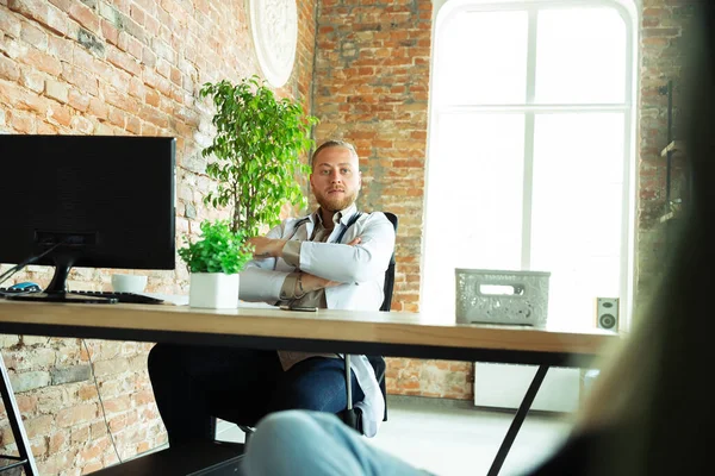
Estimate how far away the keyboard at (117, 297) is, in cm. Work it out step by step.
Edge pixels: (70, 293), (164, 300)
Real size ≈ 23.1 cm
Apparent size = √((164 − 70)² + (300 − 293)²) = 94 px
Focal length ≈ 700 px
Distance = focal length × real size / apparent size = 700 × 23.1 / 94 = 172.0 cm
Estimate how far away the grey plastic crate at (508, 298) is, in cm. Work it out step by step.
Edge pixels: (455, 293), (549, 299)
Real size ≈ 17.9 cm
Apparent size = √((549 − 455)² + (299 − 293)²) = 94 px
Distance = focal length × real size / apparent size = 700 × 17.9 / 94 = 133.3 cm
